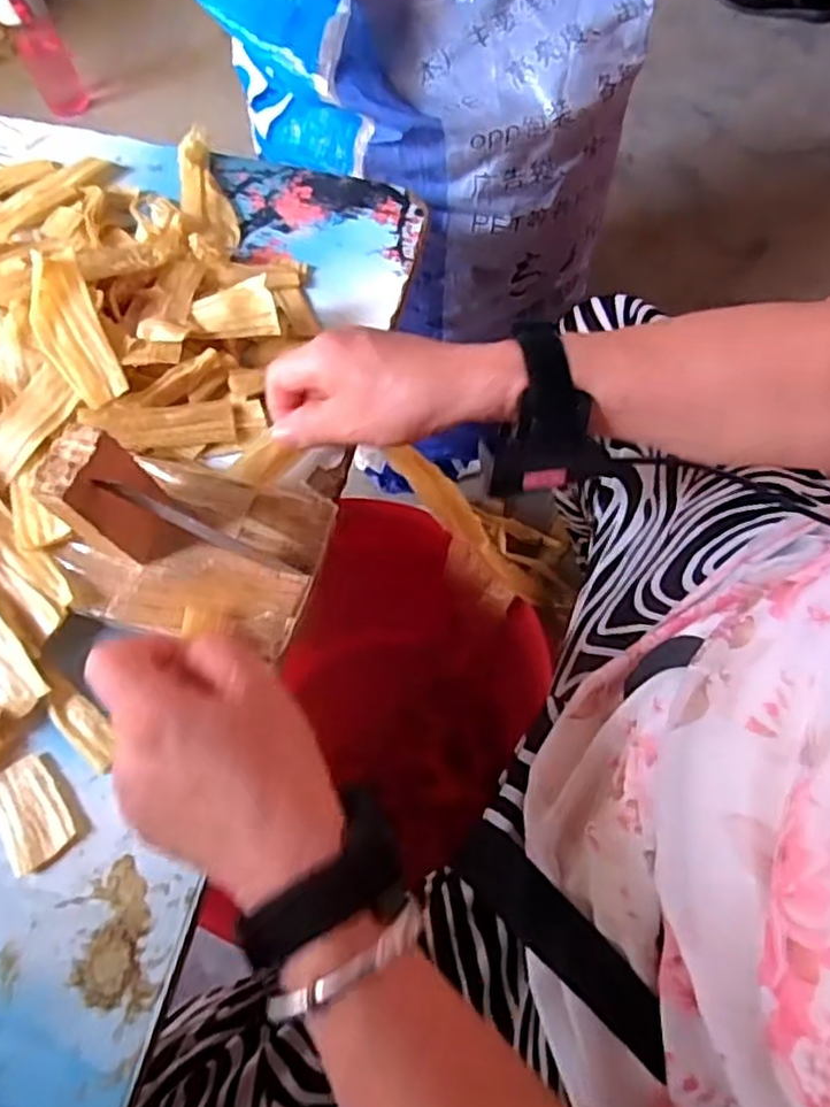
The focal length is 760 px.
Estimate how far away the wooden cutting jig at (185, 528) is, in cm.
35.4
